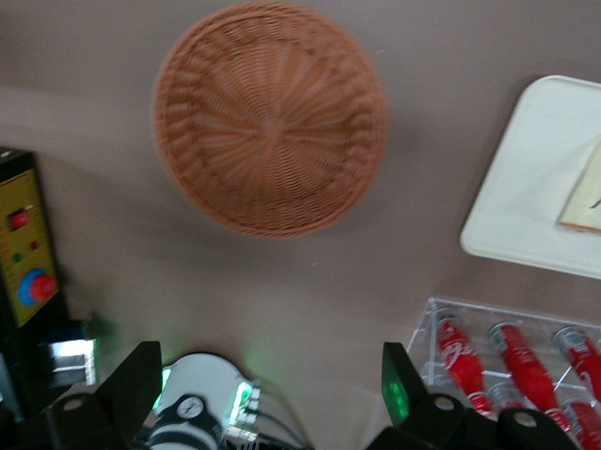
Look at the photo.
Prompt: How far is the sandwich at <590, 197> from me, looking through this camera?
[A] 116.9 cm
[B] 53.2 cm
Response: B

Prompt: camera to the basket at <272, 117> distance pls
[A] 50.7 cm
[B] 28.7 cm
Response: A

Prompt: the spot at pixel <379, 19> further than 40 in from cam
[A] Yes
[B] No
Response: B

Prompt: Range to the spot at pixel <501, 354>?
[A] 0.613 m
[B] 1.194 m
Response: A

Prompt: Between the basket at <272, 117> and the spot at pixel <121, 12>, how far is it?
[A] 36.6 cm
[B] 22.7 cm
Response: B

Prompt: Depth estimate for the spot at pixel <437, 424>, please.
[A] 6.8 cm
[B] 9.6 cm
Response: B

